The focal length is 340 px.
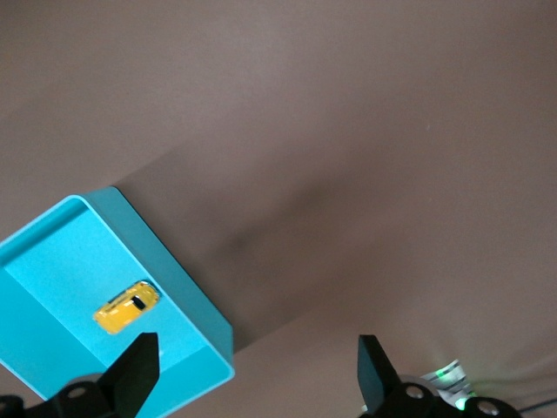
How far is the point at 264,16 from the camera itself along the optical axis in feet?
1.395

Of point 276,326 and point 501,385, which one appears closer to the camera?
point 276,326

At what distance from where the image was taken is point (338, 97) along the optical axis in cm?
46.1

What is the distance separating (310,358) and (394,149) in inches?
14.90

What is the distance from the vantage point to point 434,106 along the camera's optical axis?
47.2 centimetres

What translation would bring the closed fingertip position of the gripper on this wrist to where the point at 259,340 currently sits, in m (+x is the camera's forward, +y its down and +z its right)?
(0.407, 0.153, -0.026)

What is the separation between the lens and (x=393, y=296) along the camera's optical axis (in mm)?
561

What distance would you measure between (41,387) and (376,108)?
1.962ft

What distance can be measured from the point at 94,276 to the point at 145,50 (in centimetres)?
34.1

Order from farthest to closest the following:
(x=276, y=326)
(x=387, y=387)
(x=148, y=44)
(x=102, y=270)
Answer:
(x=276, y=326)
(x=102, y=270)
(x=148, y=44)
(x=387, y=387)

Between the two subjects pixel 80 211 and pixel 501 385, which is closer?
pixel 80 211

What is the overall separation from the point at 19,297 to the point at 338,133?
1.751ft

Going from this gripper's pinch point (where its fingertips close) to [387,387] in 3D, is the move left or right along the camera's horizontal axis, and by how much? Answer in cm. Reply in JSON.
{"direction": "right", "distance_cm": 4.6}

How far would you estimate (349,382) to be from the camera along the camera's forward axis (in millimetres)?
610

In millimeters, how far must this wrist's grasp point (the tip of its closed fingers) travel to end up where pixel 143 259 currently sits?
302

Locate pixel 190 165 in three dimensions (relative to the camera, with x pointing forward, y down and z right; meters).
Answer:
(0.475, -0.066, -0.128)

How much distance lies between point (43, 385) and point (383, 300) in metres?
0.516

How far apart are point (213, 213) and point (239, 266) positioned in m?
0.093

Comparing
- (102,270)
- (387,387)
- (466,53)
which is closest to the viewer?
(387,387)

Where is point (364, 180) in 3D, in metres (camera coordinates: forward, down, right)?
(0.498, -0.047, 0.123)

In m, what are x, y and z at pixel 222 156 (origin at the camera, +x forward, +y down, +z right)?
(0.475, -0.079, -0.083)

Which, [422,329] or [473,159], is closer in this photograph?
[473,159]

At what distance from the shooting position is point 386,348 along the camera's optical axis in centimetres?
59.3

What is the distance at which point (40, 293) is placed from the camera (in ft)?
1.713

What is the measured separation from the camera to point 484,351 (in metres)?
0.610

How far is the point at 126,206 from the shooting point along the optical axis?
0.466 m

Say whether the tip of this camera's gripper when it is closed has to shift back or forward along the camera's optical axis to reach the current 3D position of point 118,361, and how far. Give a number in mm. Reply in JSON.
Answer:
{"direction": "back", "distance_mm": 42}
